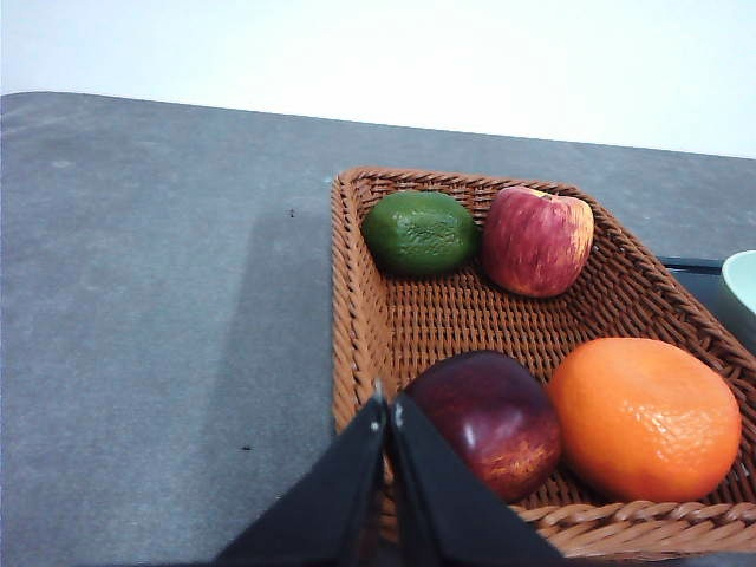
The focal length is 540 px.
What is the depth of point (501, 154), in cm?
67.5
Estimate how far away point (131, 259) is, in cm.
37.6
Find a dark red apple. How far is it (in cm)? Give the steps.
Location: (495, 421)
Opposite edges: (449, 359), (547, 476)
Size in the image = √((547 − 449)² + (476 − 359)²) = 153 px
True size ≈ 5.7 cm
Distance from the camera = focal length × true size ÷ size in the image = 540 × 5.7 ÷ 153 = 20.1 cm
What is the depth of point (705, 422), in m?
0.21
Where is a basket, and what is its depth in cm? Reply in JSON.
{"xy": [354, 308], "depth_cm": 24.7}
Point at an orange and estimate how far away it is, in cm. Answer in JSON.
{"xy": [645, 418], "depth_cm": 21.0}
